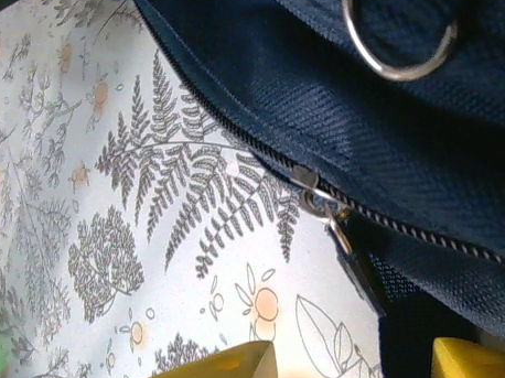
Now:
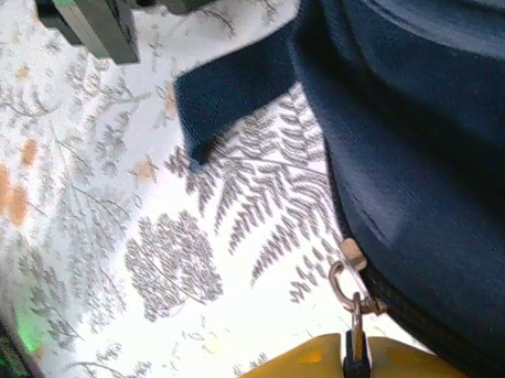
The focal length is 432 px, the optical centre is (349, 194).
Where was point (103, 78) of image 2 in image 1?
[45, 95]
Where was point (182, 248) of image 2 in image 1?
[111, 243]
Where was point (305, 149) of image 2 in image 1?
[201, 123]
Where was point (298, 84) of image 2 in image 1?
hidden
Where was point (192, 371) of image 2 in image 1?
[123, 366]
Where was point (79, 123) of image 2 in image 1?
[29, 143]
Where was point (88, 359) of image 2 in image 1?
[43, 371]
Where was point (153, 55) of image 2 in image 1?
[83, 64]
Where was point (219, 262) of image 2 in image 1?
[140, 251]
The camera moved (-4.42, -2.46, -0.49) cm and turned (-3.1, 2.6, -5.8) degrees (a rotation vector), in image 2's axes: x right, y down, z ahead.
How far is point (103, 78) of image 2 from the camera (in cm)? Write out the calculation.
Same point in image 1: (45, 95)
Lens distortion: small
Without the rotation = (45, 95) rotated by (3.1, -2.6, 5.8) degrees = (23, 33)
Disparity in x = 23 - 103 = -80 px
Pixels from centre = 23 - 349 = -326 px
Depth = (focal length × move right - pixels from centre × move ahead) / disparity = (432 × (-4.42) - (-326) × (-0.49)) / (-80) = (-1909.44 - 159.74) / (-80) = -2069.18 / (-80) = 25.9 cm
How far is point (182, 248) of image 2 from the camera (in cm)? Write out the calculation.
Same point in image 1: (111, 243)
Lens distortion: small
Without the rotation = (111, 243) rotated by (3.1, -2.6, 5.8) degrees = (83, 195)
Disparity in x = 83 - 182 = -99 px
Pixels from centre = 83 - 349 = -266 px
Depth = (focal length × move right - pixels from centre × move ahead) / disparity = (432 × (-4.42) - (-266) × (-0.49)) / (-99) = (-1909.44 - 130.34) / (-99) = -2039.78 / (-99) = 20.6 cm
